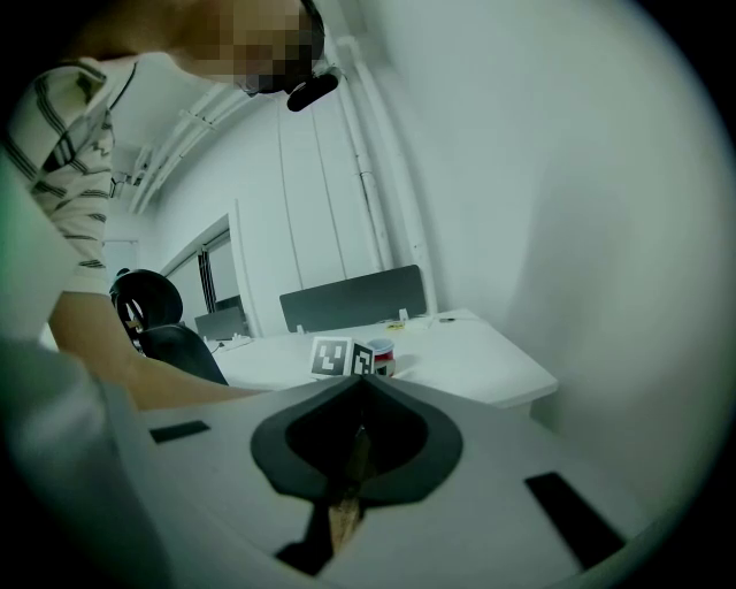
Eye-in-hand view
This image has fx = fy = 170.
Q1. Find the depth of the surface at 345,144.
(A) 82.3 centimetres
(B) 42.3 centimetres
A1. A

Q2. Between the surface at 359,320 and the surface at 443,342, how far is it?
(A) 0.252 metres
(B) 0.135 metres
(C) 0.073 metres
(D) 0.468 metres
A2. D

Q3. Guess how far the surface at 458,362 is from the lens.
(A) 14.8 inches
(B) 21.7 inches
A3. A

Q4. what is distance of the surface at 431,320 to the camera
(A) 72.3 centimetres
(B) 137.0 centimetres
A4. A

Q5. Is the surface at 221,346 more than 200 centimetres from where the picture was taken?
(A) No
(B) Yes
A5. A

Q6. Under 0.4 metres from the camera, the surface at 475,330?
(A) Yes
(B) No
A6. B

